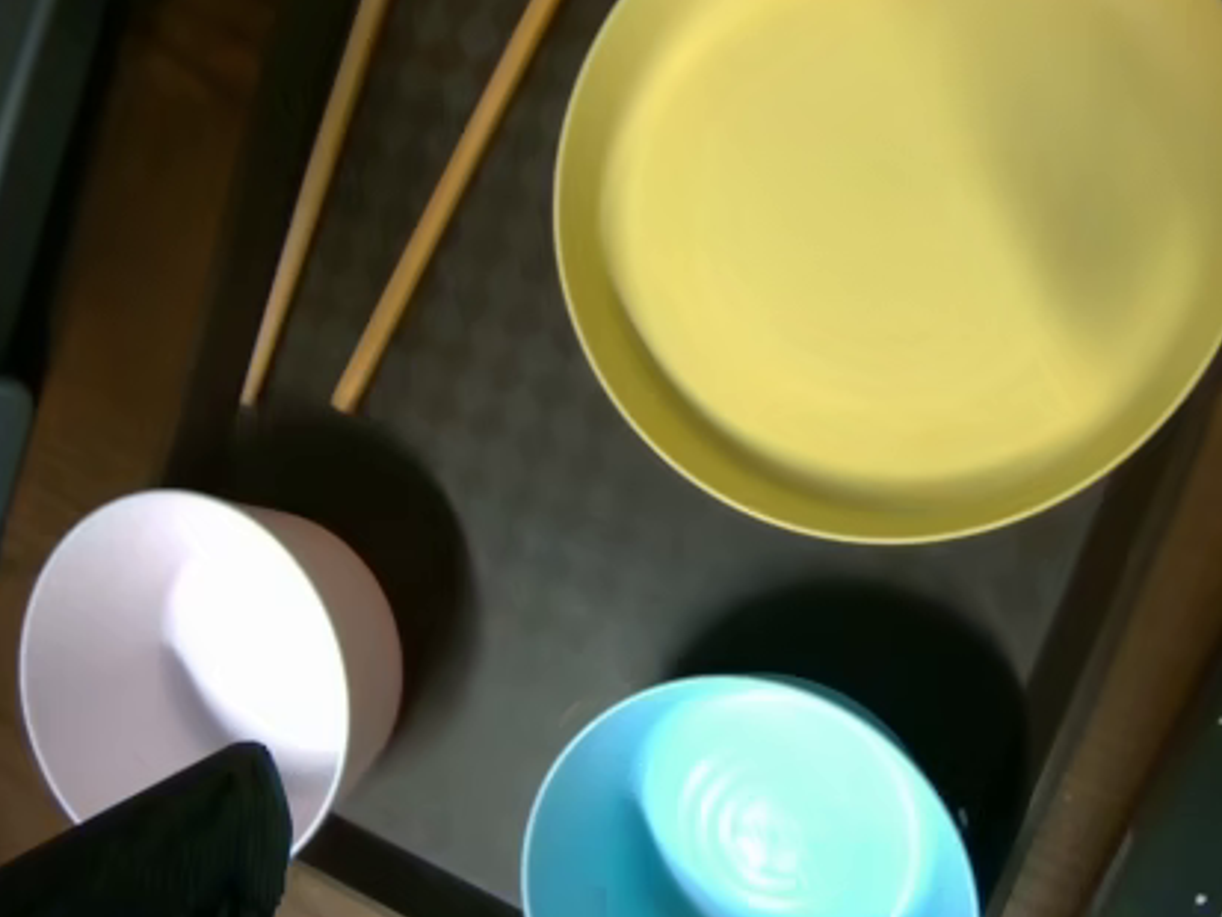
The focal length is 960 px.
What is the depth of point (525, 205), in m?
0.297
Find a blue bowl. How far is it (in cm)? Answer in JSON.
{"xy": [684, 915], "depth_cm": 28.7}
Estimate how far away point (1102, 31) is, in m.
0.249
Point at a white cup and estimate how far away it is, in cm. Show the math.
Pixel: (211, 640)
Edge pixels: (22, 641), (397, 692)
Span in the image = √((397 − 22)² + (692 − 641)²) = 378 px
Actual span ≈ 11.9 cm
Depth = focal length × actual span / span in the image = 960 × 11.9 / 378 = 30.2 cm
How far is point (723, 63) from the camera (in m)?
0.277
